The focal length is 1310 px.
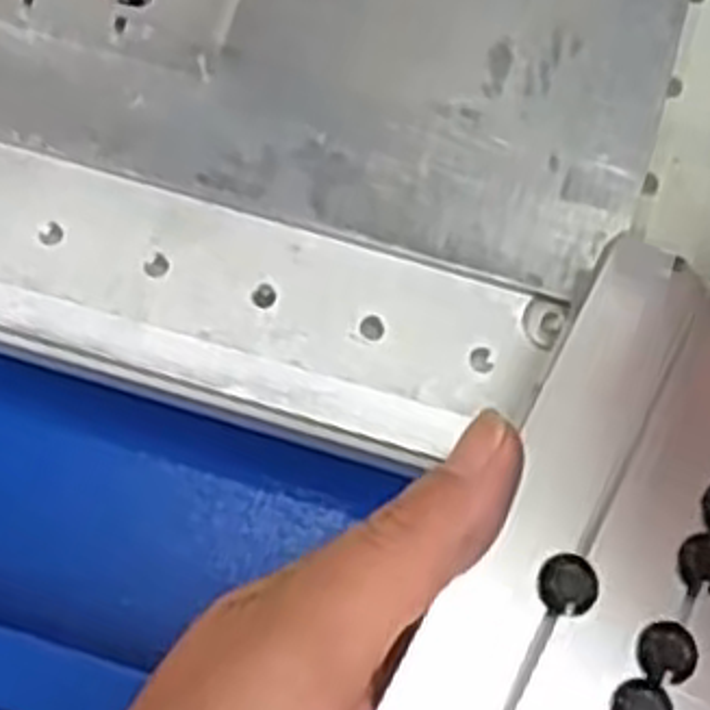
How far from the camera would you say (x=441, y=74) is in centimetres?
29.9

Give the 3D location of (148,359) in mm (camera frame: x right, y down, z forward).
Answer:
(-45, 1, 288)

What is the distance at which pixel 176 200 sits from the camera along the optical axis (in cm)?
29.3

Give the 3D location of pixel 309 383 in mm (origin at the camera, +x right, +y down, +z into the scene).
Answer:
(-10, 6, 289)

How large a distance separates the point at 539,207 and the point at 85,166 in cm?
10.3

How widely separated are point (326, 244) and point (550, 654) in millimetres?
102

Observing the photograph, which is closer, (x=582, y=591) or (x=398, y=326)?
(x=582, y=591)

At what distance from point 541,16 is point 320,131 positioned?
0.195 ft

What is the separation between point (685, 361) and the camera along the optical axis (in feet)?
0.853

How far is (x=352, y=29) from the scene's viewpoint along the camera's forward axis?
30.1 cm

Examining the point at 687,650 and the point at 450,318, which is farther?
the point at 450,318

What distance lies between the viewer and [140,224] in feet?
0.960

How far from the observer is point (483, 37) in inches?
11.87

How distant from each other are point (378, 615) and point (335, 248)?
0.096 m

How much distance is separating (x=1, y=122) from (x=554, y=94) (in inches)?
4.99

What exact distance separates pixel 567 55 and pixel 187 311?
0.346 feet

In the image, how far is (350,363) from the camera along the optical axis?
11.39 inches

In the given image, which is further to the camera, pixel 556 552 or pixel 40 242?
pixel 40 242

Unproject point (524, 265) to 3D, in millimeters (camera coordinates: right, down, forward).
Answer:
(37, -20, 288)

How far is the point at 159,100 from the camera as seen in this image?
296mm

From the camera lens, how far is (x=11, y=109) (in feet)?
0.970
